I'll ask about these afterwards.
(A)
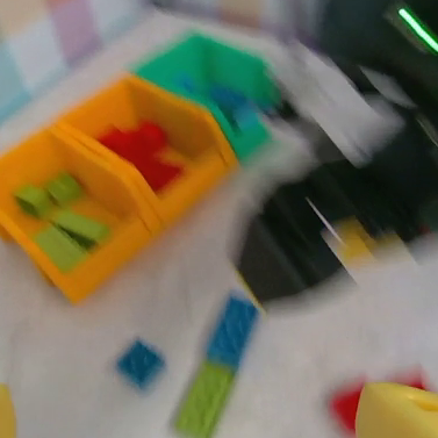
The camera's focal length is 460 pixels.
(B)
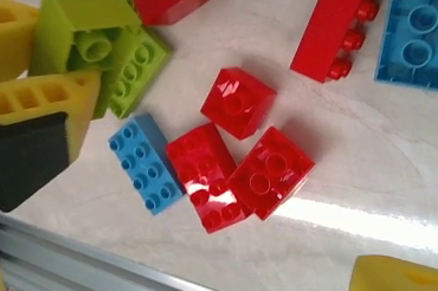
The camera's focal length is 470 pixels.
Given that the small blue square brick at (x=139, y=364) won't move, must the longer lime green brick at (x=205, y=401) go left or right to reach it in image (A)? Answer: left
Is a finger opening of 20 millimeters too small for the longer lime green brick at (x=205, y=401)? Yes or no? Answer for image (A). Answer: yes
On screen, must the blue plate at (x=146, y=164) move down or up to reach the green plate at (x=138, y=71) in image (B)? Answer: up
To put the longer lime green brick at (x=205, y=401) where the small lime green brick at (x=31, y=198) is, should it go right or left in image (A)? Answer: left
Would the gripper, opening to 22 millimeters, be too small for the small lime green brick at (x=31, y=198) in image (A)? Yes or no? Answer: yes
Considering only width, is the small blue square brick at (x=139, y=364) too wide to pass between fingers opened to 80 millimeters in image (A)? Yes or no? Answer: no
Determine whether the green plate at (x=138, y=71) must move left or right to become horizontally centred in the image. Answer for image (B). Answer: right
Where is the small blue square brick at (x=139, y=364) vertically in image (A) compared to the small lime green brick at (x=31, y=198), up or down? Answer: down
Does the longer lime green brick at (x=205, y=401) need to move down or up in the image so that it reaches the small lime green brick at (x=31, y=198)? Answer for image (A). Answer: up
